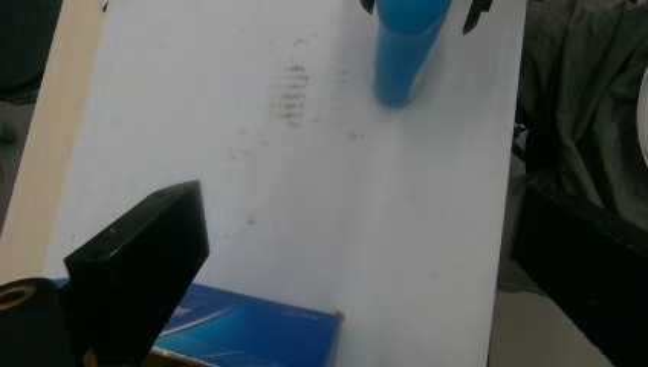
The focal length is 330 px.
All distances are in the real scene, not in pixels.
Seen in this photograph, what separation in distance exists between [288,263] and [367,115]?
18.1 centimetres

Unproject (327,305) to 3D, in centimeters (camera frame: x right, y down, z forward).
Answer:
(0.3, 12.5, 34.1)

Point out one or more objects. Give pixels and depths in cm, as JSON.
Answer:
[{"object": "bottle", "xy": [404, 52], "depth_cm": 24.7}]

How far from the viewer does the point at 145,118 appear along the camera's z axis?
39.8 cm

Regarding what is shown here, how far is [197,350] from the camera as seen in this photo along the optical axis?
211mm

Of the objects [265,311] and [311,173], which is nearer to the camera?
[265,311]

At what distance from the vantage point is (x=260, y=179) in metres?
0.369

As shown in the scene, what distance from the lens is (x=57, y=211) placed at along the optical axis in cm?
39.8

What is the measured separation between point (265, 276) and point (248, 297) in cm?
2.7

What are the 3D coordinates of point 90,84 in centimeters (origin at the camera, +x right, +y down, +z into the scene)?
(-29.5, -12.5, 41.6)

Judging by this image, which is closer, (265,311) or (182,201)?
(182,201)

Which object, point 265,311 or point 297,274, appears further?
point 297,274

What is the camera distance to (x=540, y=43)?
46.8 cm

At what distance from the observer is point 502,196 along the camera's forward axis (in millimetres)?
333

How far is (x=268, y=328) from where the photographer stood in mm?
272

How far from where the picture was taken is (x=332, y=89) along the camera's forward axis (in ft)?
1.218

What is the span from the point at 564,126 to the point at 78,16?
26.77 inches

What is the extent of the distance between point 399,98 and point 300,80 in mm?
117
